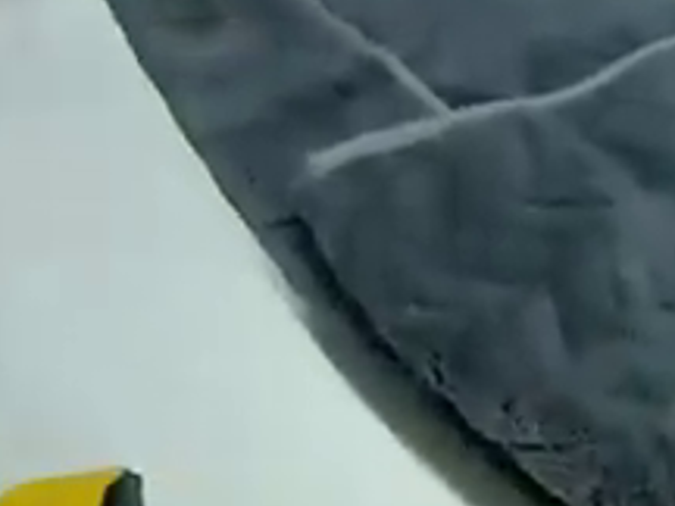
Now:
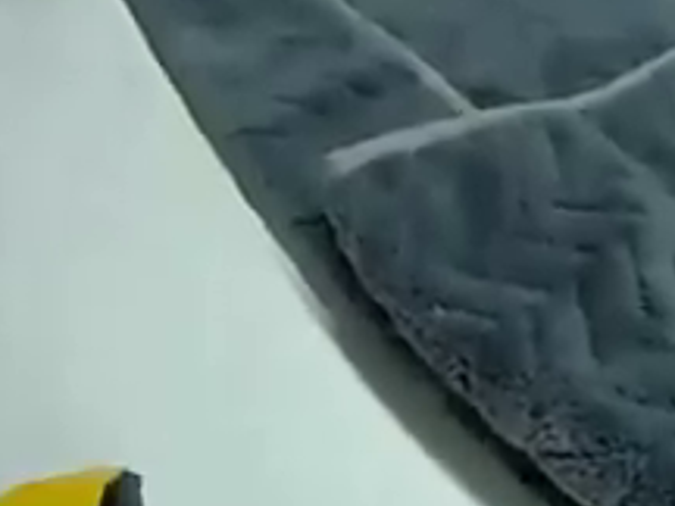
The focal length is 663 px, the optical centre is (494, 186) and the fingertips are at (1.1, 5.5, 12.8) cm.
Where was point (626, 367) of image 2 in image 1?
[597, 360]
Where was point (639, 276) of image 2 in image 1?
[610, 271]
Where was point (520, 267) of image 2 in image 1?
[493, 264]
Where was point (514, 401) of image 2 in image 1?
[487, 395]
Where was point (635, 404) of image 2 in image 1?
[607, 396]
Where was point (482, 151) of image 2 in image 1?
[456, 151]
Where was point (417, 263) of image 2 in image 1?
[393, 263]
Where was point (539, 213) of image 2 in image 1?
[511, 211]
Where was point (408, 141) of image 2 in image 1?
[384, 142]
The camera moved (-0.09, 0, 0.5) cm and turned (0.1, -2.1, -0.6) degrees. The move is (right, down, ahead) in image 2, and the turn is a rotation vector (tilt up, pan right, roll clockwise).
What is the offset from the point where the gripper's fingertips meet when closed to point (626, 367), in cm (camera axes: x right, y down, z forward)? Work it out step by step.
Same point in image 1: (597, 360)
Lens distortion: small
Corrected for the turn = (597, 360) rotated by (-0.1, 2.1, 0.6) degrees = (620, 364)
Shift in x = 620 − 626 = -6 px, too small to triangulate
Depth by eye ≈ 14.7 cm
Right of the camera ≈ 3.0 cm
Down from the camera ≈ 4.2 cm
From the fingertips = (right, down, depth) − fingertips = (3.0, 4.2, 14.7) − (1.1, 5.5, 12.8) = (1.9, -1.3, 1.9) cm
If I closed now, would that point be between the fingertips? no
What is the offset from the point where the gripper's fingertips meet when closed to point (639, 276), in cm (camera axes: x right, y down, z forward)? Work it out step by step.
Same point in image 1: (610, 271)
Lens distortion: small
Corrected for the turn = (610, 271) rotated by (-0.1, 2.1, 0.6) degrees = (634, 274)
Shift in x = 634 − 639 = -5 px, too small to triangulate
Depth by eye ≈ 17.1 cm
Right of the camera = (x − centre x) × depth ÷ focal length = (639 − 494) × 17.1 ÷ 663 = 3.7 cm
Down from the camera = (y − centre y) × depth ÷ focal length = (276 − 186) × 17.1 ÷ 663 = 2.3 cm
From the fingertips = (right, down, depth) − fingertips = (3.7, 2.3, 17.1) − (1.1, 5.5, 12.8) = (2.6, -3.2, 4.3) cm
If I closed now, would that point be between the fingertips? no
